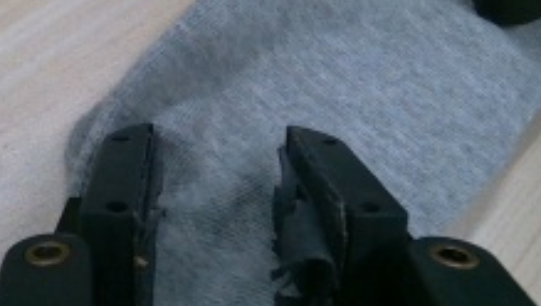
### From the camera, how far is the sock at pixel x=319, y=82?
13.2 cm

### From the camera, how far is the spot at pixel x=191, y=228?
9.9 cm

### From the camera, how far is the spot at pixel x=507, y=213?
14.4 cm

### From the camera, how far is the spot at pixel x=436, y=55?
15.5 cm

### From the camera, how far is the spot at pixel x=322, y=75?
13.4 cm

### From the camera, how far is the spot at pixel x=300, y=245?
8.2 cm

